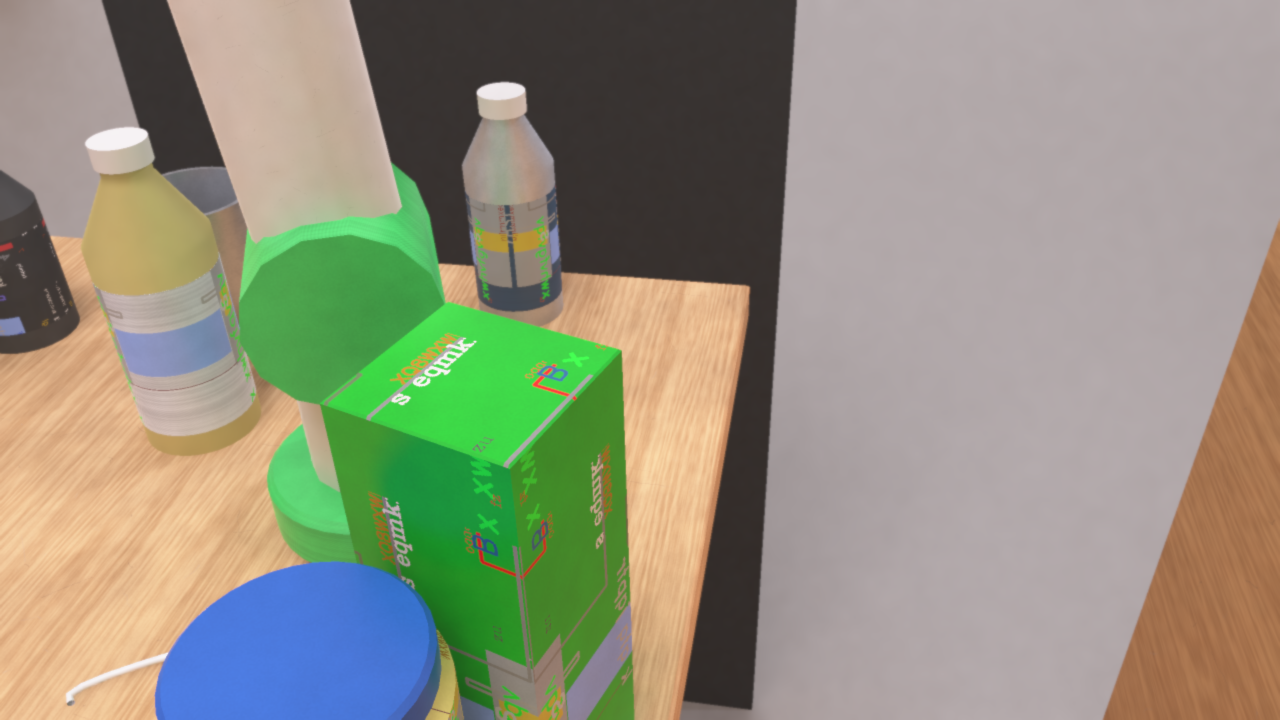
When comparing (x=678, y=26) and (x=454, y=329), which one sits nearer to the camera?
(x=454, y=329)

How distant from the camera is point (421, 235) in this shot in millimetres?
499

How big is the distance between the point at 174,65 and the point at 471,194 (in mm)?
590

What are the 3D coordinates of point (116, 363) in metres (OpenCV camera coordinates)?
(-0.347, 0.002, 0.714)

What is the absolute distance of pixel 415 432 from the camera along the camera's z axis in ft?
1.037

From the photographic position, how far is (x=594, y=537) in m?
0.369

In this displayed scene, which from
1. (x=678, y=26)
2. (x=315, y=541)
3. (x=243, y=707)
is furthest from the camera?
(x=678, y=26)

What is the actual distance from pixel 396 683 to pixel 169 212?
0.362 m

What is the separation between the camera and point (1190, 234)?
265.9 centimetres

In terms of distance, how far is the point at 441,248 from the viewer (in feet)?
3.861

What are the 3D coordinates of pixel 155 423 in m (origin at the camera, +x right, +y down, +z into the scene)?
(-0.280, 0.037, 0.622)

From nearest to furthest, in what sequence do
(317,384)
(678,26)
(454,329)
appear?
1. (454,329)
2. (317,384)
3. (678,26)

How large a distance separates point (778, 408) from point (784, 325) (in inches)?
11.92

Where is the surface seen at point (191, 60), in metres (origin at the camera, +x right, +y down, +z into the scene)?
(-0.180, -0.120, 0.431)

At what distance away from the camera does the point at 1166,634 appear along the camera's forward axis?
84.2cm

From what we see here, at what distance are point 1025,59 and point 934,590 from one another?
2.605 metres

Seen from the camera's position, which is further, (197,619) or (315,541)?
(315,541)

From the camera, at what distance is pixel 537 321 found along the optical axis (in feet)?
2.423

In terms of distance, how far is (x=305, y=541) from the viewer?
545 millimetres

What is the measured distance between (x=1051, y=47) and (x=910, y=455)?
96.08 inches

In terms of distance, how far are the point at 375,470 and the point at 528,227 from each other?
0.382 metres

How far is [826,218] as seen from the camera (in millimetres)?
2766
